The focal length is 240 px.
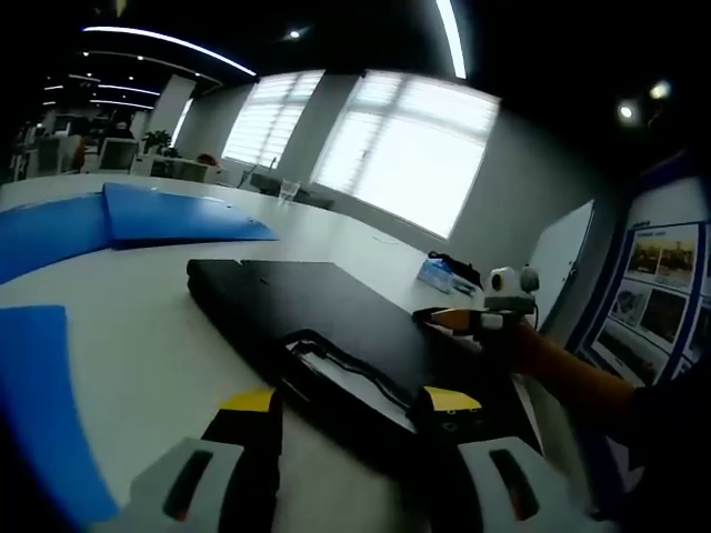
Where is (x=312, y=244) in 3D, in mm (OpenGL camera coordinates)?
(-88, 81, -504)

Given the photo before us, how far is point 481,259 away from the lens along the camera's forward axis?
1.921 meters

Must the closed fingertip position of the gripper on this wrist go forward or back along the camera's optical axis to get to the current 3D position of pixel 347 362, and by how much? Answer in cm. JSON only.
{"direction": "forward", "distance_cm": 2.8}

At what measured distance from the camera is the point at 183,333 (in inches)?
5.22

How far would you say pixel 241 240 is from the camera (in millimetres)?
346

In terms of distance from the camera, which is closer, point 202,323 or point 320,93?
point 202,323

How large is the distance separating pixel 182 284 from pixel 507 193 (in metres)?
2.351

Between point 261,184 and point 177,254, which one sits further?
point 261,184

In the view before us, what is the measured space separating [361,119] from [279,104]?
1801mm

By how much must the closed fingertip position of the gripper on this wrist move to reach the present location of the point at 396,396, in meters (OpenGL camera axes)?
(0.030, -0.024, -0.014)

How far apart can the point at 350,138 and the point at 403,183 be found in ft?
3.067

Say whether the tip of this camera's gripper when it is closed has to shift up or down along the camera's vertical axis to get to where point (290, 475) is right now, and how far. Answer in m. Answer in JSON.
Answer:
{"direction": "down", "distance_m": 0.044}

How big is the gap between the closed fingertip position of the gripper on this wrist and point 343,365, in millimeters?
24

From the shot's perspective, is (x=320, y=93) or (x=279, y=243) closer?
(x=279, y=243)

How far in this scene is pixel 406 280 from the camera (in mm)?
562

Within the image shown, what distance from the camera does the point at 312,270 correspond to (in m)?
0.299

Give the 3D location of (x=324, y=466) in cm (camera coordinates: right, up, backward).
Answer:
(-1.5, -9.7, -9.4)

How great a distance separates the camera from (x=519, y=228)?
5.585ft

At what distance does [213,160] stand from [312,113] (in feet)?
5.240

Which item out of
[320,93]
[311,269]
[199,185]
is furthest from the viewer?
[320,93]

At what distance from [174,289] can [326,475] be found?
0.191m

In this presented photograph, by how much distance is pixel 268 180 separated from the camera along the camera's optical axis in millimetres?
2664

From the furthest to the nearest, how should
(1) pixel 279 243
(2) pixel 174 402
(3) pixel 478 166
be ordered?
1. (3) pixel 478 166
2. (1) pixel 279 243
3. (2) pixel 174 402

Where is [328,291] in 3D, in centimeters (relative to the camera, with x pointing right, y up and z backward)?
(-2.8, -1.0, -26.0)

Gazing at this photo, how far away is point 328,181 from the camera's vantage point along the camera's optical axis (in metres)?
2.645

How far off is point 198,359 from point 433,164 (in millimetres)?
2435

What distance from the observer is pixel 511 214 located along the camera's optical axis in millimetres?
1723
